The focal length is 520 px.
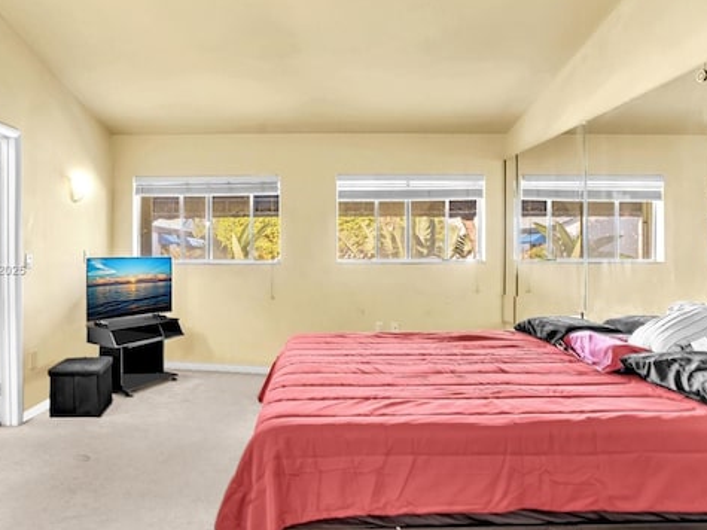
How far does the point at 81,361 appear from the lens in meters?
3.86

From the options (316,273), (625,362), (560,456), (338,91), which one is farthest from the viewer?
(316,273)

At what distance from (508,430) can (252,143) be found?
4.13 m

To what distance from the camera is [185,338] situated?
5194 millimetres

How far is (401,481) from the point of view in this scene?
1.65 m

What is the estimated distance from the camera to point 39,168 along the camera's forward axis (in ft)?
12.5

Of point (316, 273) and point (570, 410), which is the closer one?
point (570, 410)

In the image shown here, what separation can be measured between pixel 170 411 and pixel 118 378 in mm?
899

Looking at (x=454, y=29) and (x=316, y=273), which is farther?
(x=316, y=273)

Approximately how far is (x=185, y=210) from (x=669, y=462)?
4588 millimetres

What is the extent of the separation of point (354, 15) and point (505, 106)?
1831 millimetres

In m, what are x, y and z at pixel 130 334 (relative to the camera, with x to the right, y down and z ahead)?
(-1.95, 0.60, 4.33)

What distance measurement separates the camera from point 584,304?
3806 millimetres

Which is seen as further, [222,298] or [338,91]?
[222,298]

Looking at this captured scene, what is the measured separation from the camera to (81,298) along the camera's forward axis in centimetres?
446

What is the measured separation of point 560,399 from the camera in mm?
2019

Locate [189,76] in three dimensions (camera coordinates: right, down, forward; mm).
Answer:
(-1335, -1526, 4100)

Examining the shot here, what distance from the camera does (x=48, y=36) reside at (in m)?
3.58

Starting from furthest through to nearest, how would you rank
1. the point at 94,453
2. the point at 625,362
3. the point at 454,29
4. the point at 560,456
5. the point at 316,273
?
the point at 316,273 > the point at 454,29 > the point at 94,453 > the point at 625,362 > the point at 560,456

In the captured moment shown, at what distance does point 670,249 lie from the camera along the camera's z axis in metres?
2.98

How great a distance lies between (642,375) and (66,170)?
4310mm

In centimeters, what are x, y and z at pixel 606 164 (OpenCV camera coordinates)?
(165, -66, 354)

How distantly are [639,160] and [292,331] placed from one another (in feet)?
10.8
